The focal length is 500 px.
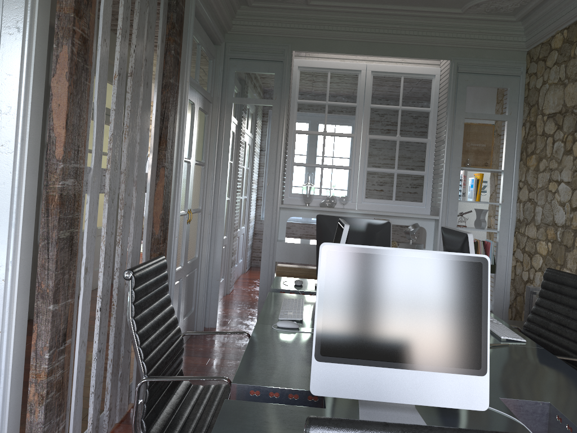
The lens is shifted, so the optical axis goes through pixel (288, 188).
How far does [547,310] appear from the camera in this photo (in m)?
2.74

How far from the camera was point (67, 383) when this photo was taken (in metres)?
2.00

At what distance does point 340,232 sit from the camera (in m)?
2.49

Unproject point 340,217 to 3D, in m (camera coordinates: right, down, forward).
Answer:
(0.32, 0.18, 3.08)

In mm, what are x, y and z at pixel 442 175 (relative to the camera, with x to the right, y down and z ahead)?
(1426, -120, 4632)

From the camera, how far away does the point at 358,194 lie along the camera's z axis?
196 inches

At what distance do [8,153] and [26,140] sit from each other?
0.09 metres

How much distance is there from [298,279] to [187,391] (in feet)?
4.09

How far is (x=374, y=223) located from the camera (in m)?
2.98

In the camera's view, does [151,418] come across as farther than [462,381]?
Yes

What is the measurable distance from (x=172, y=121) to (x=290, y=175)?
201 centimetres

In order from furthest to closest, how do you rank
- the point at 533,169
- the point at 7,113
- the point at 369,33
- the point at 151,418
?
the point at 369,33, the point at 533,169, the point at 7,113, the point at 151,418

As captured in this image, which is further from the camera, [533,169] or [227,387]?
[533,169]

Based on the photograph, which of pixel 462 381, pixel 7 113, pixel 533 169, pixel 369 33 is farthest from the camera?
pixel 369 33

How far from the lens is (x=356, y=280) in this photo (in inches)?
55.5

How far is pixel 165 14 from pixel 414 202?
3.03m

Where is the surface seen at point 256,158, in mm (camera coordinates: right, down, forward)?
(-518, -477, 7969)

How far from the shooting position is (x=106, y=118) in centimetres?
590

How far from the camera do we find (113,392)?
2.63 meters

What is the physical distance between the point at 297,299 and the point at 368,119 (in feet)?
8.77

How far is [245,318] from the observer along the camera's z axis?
201 inches

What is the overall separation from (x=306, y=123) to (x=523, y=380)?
357cm

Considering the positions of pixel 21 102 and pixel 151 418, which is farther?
pixel 21 102
